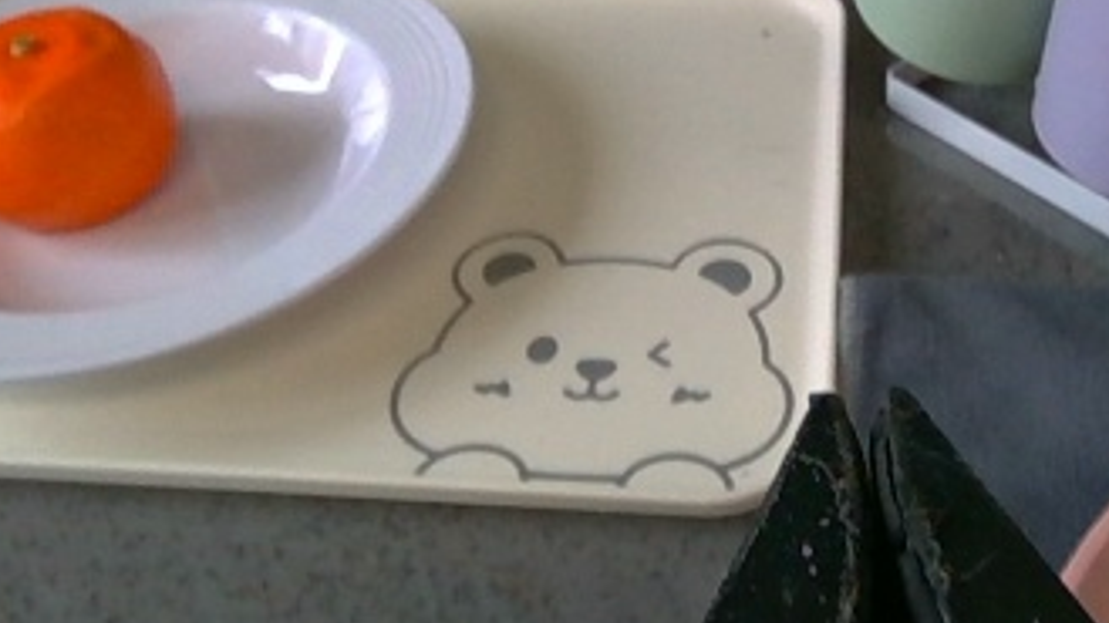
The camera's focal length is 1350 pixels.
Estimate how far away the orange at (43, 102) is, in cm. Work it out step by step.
Real size: about 7.2 cm
Edges: (26, 13), (69, 228)
Size in pixels = sqrt((69 - 26)^2 + (228 - 13)^2) = 219 px
Depth = focal length * real size / size in pixels = 1350 * 7.2 / 219 = 44.4 cm
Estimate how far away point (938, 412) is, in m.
0.365
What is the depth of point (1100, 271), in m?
0.423
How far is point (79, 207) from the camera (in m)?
0.428
